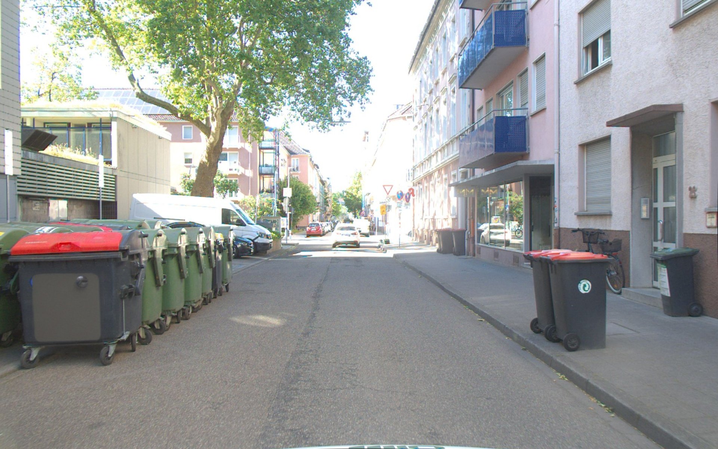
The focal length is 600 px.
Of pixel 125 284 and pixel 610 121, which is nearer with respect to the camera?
pixel 125 284

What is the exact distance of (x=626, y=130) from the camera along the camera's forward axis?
1106 cm

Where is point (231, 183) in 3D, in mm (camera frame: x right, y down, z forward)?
(-13059, -3476, 59045)

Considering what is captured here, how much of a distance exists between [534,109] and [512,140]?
0.97m

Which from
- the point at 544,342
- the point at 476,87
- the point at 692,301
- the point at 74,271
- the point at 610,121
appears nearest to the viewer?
the point at 74,271

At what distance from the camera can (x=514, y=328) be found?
8536 mm

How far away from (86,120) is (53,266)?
96.4ft

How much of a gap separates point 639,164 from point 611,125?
803 millimetres

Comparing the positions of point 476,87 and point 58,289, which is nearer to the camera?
point 58,289

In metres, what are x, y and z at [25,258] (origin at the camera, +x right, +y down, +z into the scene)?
(-3.69, 0.39, 6.57)

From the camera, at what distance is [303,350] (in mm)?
7373

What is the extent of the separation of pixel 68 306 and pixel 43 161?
2091 cm

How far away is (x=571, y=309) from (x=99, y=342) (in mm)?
5359

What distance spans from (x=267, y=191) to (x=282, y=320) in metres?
59.9

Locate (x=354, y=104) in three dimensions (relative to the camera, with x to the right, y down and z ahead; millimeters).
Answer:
(-652, -7034, 38473)

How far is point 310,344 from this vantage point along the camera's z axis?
7688 millimetres

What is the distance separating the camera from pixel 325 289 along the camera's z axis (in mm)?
14164

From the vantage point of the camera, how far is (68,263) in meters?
6.65

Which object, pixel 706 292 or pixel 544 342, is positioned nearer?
pixel 544 342

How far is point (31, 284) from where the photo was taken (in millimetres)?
6651

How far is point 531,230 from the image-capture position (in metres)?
17.3

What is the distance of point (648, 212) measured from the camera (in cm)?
1053

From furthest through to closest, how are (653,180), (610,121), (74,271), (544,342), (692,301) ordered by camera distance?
(610,121), (653,180), (692,301), (544,342), (74,271)
